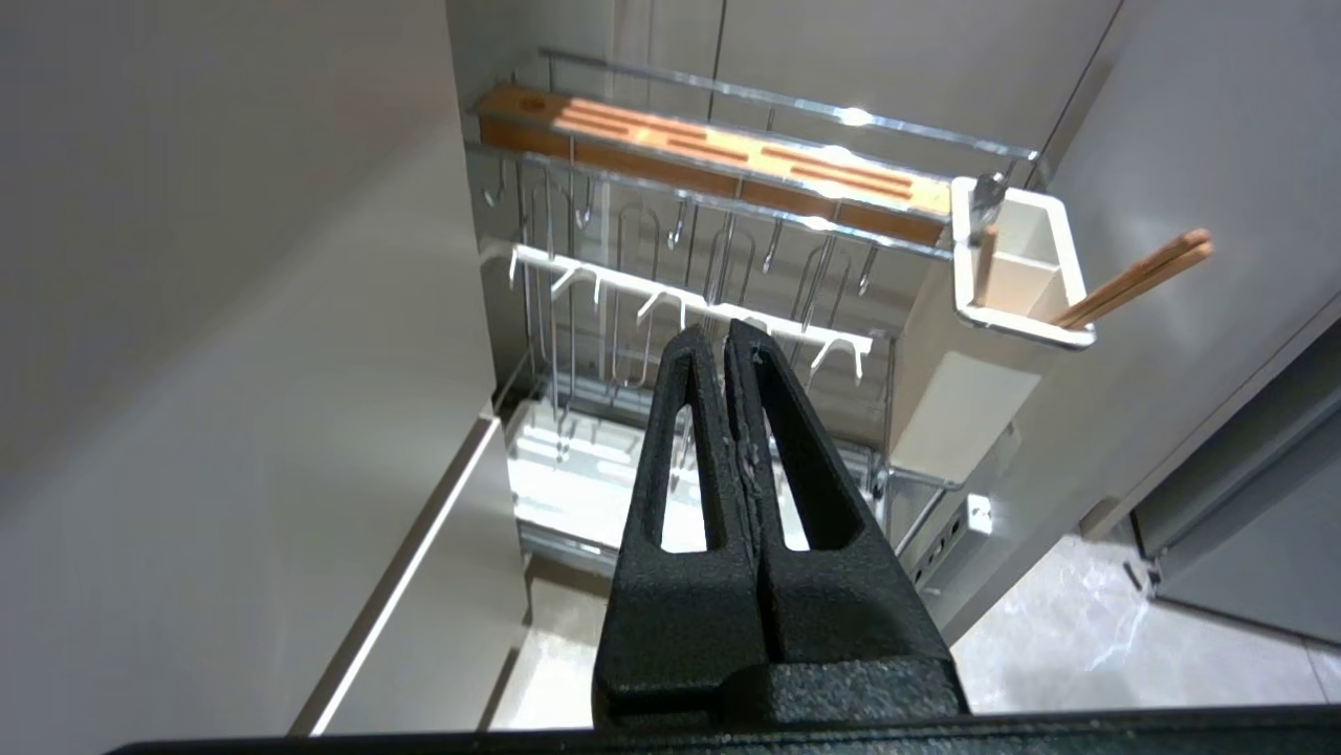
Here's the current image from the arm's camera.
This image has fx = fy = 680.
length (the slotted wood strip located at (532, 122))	351 millimetres
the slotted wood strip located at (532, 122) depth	503 millimetres
